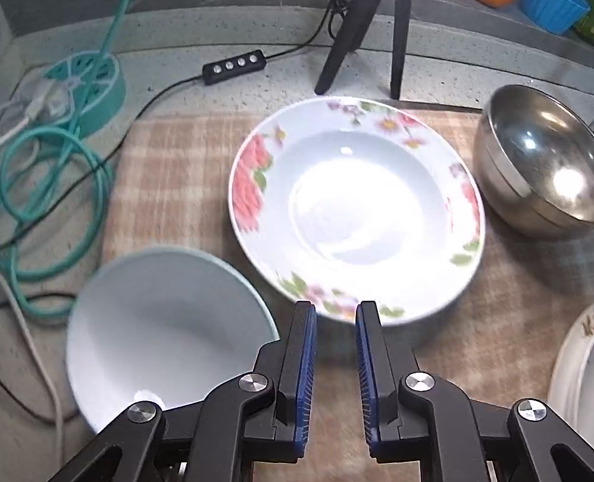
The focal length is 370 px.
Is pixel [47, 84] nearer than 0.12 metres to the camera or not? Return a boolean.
False
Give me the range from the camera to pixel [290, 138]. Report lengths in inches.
Roughly 10.3 inches
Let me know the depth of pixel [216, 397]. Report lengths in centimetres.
Roughly 7.8 centimetres
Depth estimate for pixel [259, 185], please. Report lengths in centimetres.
Roughly 24.3 centimetres
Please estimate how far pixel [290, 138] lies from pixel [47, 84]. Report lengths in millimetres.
Roughly 235 millimetres
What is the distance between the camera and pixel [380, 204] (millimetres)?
Roughly 271 millimetres
